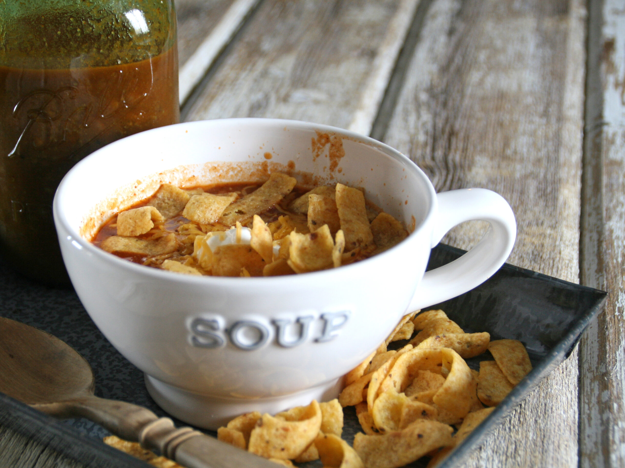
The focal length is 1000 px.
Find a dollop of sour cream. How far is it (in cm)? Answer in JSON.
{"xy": [223, 240], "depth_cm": 32.3}
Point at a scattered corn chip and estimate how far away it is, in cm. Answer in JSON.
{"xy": [259, 199], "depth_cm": 37.0}
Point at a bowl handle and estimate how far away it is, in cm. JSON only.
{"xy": [475, 257], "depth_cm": 32.9}
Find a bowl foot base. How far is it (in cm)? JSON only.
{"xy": [229, 407], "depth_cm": 30.8}
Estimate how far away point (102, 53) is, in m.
0.351
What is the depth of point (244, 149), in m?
0.375
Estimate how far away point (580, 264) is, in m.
0.434
